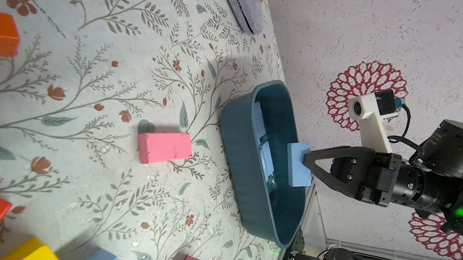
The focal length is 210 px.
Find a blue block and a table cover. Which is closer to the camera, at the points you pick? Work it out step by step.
Blue block: at (299, 164), depth ≈ 30.5 cm
Table cover: at (102, 99), depth ≈ 18.8 cm
Depths: 18.8 < 30.5
Closer: table cover
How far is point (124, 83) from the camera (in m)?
0.21
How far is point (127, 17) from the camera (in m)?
0.21
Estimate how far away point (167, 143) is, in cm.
22.5
